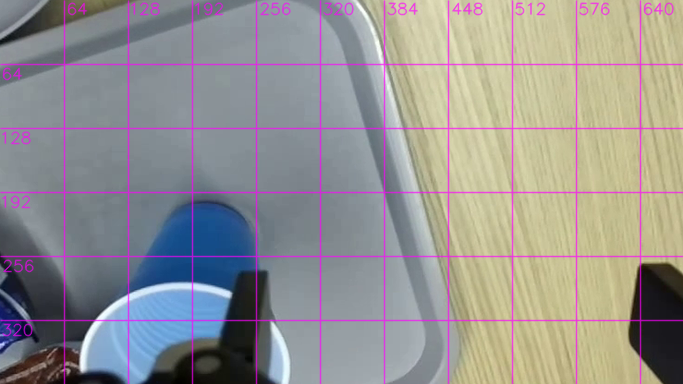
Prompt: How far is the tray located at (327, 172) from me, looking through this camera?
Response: 0.396 m.

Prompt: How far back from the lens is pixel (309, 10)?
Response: 0.359 m.

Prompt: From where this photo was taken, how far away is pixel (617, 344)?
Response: 0.471 m.

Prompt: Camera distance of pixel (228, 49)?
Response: 0.363 m.

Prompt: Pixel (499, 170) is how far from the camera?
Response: 0.410 m.

